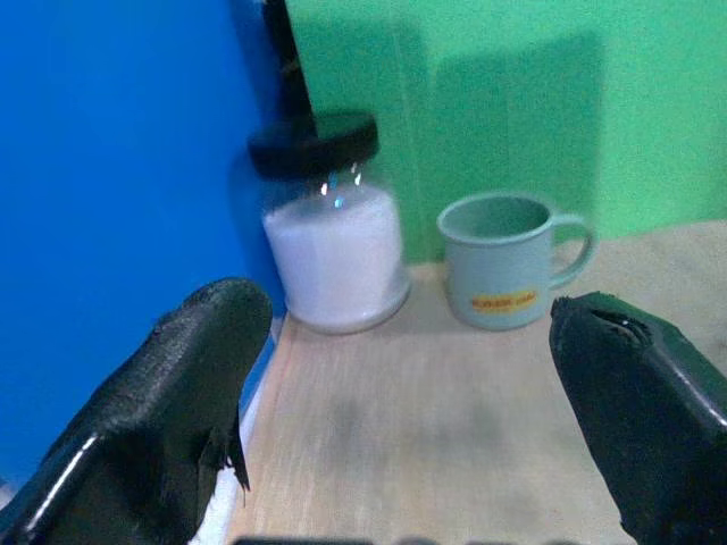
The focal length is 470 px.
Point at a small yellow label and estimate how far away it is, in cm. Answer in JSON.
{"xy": [506, 303], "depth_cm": 33.8}
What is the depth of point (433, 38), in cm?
34.8
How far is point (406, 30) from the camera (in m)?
0.346
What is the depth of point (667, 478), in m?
0.065
